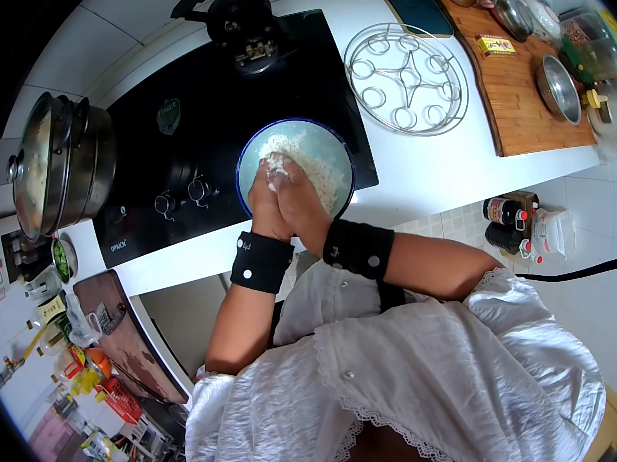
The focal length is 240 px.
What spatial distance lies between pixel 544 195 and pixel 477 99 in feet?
3.701

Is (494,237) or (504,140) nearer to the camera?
(504,140)

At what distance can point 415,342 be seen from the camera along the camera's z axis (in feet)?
0.498

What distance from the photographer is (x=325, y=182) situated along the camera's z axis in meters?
0.388

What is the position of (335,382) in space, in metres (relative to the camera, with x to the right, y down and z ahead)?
(0.018, 0.108, 0.144)

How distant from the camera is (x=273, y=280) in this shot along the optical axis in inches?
10.71

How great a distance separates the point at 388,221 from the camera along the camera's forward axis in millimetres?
434

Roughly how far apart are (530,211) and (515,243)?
21.1cm

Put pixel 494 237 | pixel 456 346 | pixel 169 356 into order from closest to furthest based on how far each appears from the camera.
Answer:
pixel 456 346, pixel 169 356, pixel 494 237

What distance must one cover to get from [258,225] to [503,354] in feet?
0.885

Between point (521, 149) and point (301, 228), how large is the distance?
548mm

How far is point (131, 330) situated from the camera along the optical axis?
0.505 meters

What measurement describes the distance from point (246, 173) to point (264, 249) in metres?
0.162

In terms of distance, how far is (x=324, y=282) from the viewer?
0.300 meters

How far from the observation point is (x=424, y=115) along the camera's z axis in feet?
1.281

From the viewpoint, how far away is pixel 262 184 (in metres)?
0.284

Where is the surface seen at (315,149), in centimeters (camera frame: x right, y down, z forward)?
(1.0, -13.8, 38.8)

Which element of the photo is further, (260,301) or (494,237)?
(494,237)

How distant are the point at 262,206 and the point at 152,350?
2.039ft

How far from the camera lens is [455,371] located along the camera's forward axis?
11.9 centimetres

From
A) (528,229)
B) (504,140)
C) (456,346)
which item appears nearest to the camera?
(456,346)

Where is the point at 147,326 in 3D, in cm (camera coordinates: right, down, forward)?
(-48.7, 27.7, 54.3)
